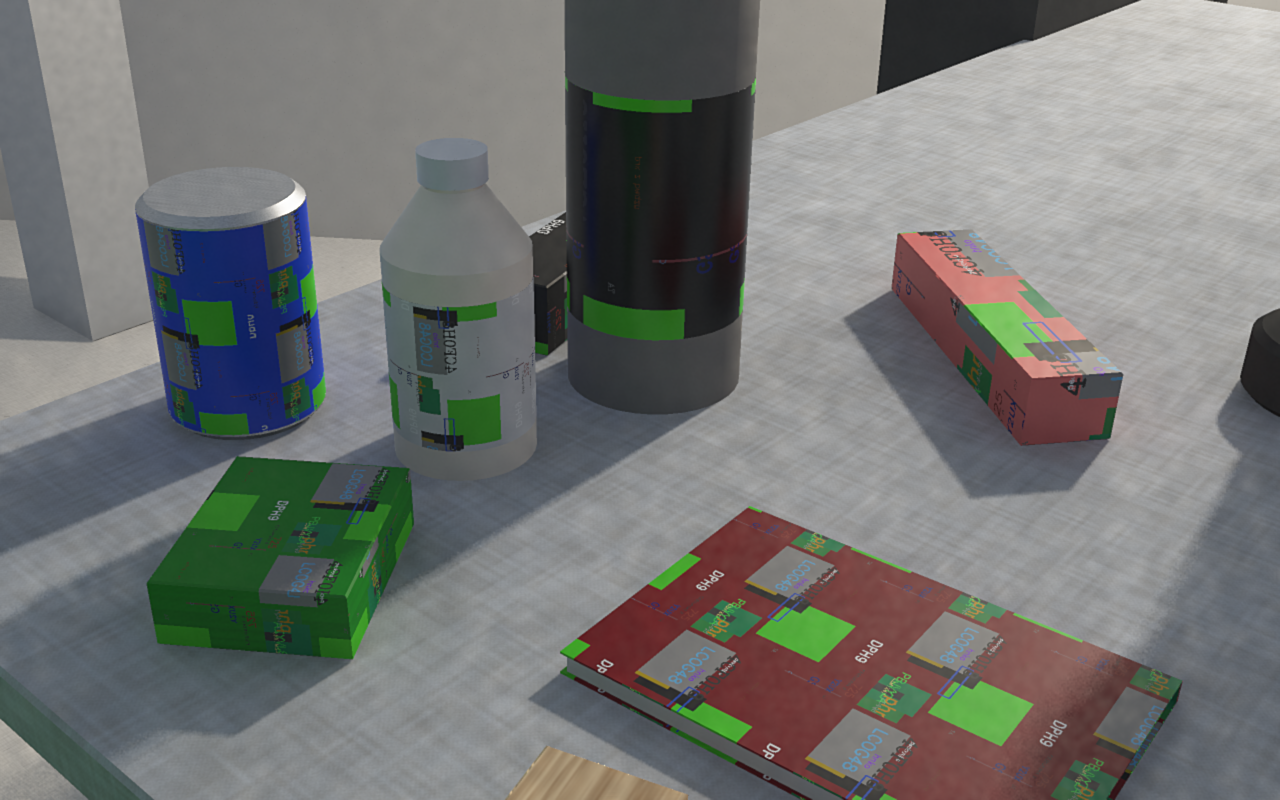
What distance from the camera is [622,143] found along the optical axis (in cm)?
61.2

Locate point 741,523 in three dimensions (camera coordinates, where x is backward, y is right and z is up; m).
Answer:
(-0.571, 0.042, -0.051)

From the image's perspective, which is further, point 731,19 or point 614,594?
point 731,19

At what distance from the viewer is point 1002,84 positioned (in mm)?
1210

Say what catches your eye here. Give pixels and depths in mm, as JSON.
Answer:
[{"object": "can", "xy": [233, 300], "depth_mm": 608}, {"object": "bottle", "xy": [459, 321], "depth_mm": 579}]

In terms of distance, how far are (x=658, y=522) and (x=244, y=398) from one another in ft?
0.654

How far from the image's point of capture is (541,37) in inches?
107.81

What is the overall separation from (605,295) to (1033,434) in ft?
0.691

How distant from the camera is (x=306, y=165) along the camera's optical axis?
2916 mm

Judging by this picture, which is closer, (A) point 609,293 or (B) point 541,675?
(B) point 541,675

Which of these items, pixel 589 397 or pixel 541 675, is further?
pixel 589 397

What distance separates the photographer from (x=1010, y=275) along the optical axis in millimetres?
740

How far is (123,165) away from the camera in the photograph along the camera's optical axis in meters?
2.451

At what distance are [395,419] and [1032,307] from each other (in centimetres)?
32.5

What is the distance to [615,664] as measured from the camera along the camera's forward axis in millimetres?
490

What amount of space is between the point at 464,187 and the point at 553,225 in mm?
214

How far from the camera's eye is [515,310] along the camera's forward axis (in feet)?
1.939

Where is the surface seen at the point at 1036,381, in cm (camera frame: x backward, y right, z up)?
(-63.5, 18.2, 0.8)
